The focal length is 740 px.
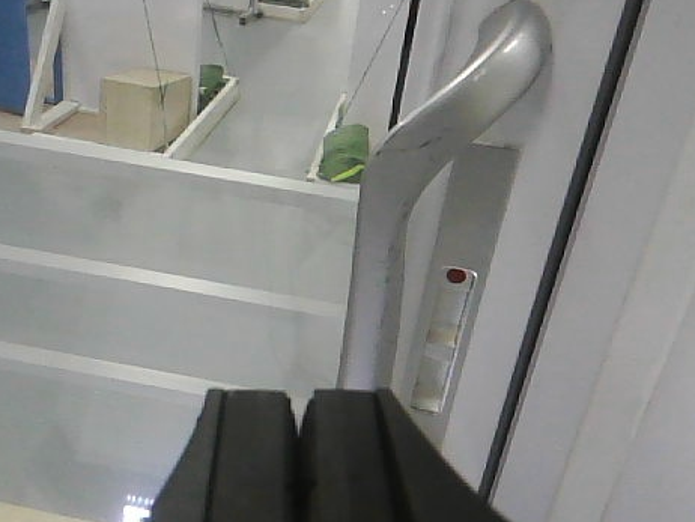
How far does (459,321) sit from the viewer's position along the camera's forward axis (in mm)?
364

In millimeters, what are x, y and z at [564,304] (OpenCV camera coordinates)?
(102, 20, 358)

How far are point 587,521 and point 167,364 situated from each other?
0.794 ft

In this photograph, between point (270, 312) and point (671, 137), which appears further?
point (270, 312)

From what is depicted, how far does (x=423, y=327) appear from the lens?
0.363 meters

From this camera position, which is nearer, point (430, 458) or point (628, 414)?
point (430, 458)

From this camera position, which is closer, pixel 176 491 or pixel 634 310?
pixel 176 491

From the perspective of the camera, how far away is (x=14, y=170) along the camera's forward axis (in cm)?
35.5

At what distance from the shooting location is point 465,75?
0.930 feet

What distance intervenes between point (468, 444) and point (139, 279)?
0.630 feet

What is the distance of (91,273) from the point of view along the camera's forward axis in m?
0.372

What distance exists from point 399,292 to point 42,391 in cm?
20.9

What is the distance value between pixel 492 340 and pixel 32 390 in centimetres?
24.6

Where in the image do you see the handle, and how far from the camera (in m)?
[387,200], 0.294 m

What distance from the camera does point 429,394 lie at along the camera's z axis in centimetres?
37.8

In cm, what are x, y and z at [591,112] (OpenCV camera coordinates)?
(10.1, -6.2, 31.6)

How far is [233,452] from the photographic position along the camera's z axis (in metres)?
0.094

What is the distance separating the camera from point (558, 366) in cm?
37.5
